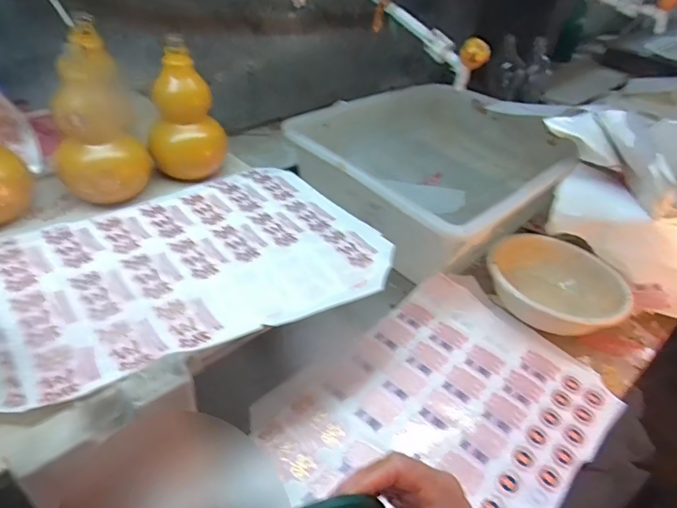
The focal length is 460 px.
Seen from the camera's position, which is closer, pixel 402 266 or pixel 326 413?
pixel 326 413

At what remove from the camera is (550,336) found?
2.106 ft

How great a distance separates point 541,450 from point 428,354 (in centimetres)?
16.4

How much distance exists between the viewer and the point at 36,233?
1.677ft

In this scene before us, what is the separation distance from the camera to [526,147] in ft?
2.91

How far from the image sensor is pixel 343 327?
599mm

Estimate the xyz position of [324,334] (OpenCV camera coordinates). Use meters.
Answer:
(-0.017, 0.103, 0.585)

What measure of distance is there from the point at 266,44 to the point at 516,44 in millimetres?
603

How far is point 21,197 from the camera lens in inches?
20.73

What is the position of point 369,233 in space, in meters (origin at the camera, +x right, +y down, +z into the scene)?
(0.040, -0.026, 0.575)

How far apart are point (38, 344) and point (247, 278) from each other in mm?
196

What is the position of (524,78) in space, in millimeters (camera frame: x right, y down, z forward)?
(462, -436, 1132)

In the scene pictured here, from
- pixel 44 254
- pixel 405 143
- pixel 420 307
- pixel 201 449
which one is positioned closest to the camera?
pixel 201 449

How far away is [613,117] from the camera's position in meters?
0.69

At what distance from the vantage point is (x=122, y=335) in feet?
1.37

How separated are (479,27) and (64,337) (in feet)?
4.01

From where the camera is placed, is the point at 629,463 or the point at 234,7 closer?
the point at 234,7

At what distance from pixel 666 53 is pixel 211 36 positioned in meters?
1.44

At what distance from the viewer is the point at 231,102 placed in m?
0.99

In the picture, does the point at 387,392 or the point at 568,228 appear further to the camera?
the point at 568,228

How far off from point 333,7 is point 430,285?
728 millimetres

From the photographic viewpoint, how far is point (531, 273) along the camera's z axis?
2.415ft

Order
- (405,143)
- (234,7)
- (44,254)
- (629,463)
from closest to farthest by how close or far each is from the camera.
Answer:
1. (44,254)
2. (234,7)
3. (405,143)
4. (629,463)
